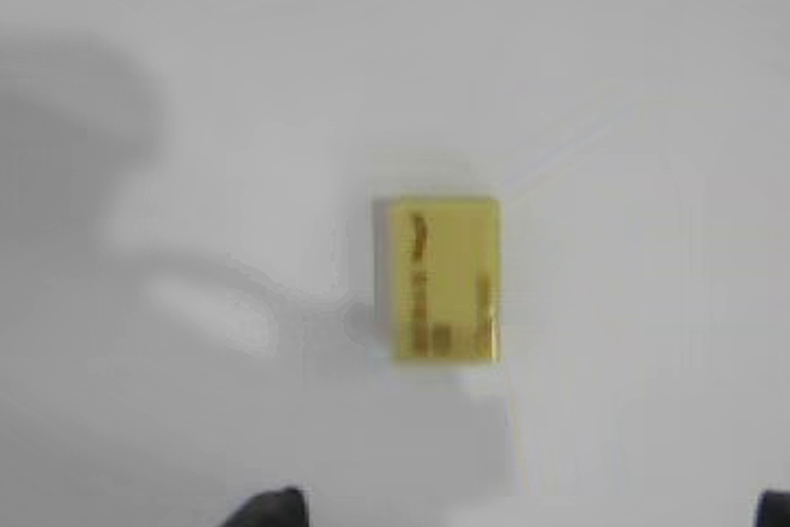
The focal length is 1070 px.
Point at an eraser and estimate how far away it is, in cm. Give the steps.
Location: (442, 277)
Edges: (437, 197), (437, 364)
Size in the image = 364 - 197 = 167 px
Physical size ≈ 3.3 cm
Depth = focal length × physical size / size in the image = 1070 × 3.3 / 167 = 21.1 cm
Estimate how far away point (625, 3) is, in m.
0.209
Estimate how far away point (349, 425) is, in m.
0.220
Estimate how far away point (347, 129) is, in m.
0.211
